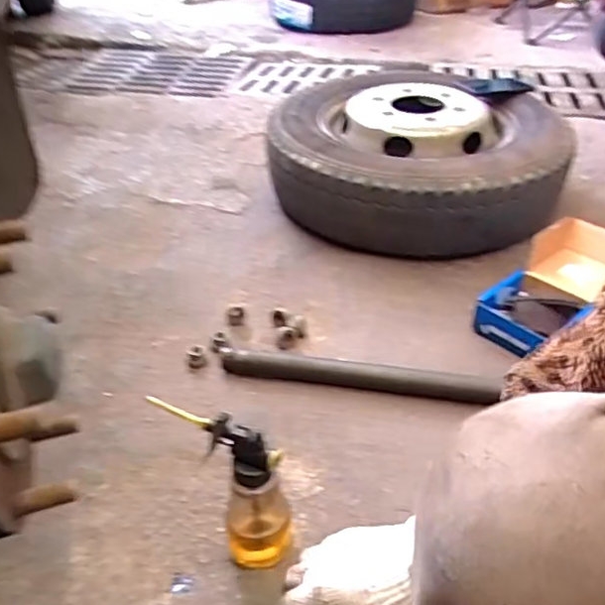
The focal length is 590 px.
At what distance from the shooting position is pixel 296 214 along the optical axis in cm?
113.4

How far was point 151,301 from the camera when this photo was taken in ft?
3.20

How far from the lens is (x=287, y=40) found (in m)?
2.22

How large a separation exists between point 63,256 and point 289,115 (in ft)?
1.69

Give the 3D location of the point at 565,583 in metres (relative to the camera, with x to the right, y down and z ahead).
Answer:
(0.085, 0.091, 0.192)

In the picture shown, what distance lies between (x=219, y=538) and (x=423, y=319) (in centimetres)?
49.2

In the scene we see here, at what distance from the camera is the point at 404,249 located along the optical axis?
1.09m

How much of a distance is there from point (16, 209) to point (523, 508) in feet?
2.04

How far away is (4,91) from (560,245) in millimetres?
856

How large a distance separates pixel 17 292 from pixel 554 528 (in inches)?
37.22

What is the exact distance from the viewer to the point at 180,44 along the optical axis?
2169 mm

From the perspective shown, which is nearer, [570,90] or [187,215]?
[187,215]

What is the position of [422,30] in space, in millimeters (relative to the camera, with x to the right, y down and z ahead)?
(509, -1160, 2532)

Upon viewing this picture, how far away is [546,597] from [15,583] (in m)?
0.57

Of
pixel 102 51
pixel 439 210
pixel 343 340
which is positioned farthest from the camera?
pixel 102 51

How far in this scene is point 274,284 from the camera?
41.09 inches

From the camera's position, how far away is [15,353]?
320 mm

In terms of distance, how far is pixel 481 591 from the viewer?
0.665 feet

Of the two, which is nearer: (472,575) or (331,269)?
(472,575)

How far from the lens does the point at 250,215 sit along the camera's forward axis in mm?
1218

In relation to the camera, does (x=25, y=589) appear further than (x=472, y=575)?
Yes

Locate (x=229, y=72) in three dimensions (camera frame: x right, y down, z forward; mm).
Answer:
(-248, -780, 2004)

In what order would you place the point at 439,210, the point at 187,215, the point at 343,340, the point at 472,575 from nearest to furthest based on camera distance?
the point at 472,575, the point at 343,340, the point at 439,210, the point at 187,215
